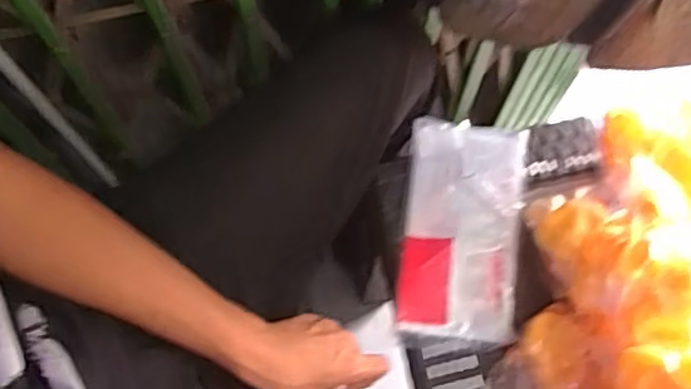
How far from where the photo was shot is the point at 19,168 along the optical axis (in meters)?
0.428

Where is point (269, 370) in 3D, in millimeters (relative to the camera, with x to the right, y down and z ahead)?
(-58, 135, 547)

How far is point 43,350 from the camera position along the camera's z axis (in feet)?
1.400

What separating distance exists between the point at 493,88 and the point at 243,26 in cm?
35.3

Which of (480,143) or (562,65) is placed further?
(562,65)

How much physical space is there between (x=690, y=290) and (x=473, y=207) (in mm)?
203

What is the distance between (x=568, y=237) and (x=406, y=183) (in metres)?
0.159

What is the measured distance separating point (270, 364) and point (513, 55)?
0.551m

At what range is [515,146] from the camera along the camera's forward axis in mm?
697

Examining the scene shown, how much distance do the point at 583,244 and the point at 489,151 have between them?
135 millimetres

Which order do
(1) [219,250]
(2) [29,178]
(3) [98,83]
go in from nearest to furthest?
(2) [29,178] < (1) [219,250] < (3) [98,83]

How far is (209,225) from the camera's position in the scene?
62.7 cm

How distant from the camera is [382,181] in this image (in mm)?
697

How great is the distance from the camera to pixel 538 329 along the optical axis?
24.48 inches

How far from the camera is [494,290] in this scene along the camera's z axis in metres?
0.649

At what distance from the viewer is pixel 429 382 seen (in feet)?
2.111

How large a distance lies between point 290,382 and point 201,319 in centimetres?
9.5

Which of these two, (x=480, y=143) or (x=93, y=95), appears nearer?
(x=480, y=143)

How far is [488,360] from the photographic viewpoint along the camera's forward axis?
2.094ft

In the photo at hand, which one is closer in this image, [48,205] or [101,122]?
[48,205]

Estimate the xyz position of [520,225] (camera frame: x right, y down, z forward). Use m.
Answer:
(0.160, 0.028, 0.652)

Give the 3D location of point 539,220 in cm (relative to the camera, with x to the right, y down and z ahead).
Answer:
(17.5, 2.3, 64.4)

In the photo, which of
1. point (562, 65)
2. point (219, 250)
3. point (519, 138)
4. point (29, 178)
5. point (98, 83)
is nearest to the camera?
point (29, 178)
